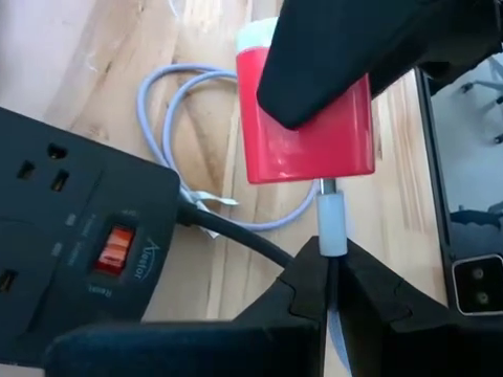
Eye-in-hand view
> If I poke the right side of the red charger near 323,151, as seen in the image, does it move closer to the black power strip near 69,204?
yes
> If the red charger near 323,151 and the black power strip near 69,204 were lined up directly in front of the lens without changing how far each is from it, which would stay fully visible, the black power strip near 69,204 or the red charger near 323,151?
the red charger
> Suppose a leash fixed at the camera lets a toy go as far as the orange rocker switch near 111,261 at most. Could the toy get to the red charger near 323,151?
yes
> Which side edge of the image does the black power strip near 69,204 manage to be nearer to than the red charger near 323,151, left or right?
left
